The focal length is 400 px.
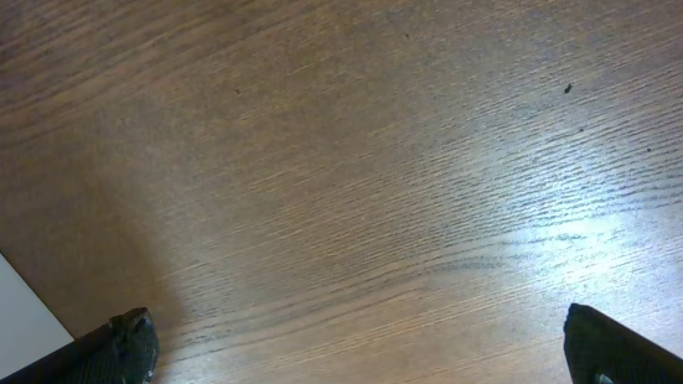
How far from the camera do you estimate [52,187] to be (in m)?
0.22

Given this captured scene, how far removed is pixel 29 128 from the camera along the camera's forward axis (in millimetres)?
204

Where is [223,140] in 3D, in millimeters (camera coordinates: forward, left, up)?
(206, 60, 26)

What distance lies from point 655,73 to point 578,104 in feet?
0.12

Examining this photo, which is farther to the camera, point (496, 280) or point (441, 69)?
point (496, 280)

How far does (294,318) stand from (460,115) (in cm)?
16.0

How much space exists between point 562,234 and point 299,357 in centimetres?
18.4

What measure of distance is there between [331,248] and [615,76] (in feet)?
0.56

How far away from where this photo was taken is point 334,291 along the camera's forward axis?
248mm

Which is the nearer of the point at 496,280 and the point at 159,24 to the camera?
the point at 159,24

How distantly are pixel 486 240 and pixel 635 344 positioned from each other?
16.2 cm

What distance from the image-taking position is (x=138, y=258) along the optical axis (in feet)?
0.78

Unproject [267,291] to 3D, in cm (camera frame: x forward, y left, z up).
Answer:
(24.8, 4.5, -6.1)

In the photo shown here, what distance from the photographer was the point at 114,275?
0.24 metres

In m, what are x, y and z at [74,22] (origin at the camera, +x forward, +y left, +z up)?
(0.182, 0.121, 0.077)

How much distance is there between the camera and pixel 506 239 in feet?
0.76

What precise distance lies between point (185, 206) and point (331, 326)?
11.8 centimetres

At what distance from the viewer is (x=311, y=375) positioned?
0.921 ft

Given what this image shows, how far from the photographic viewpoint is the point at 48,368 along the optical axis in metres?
0.07

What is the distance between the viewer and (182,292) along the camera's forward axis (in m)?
0.25
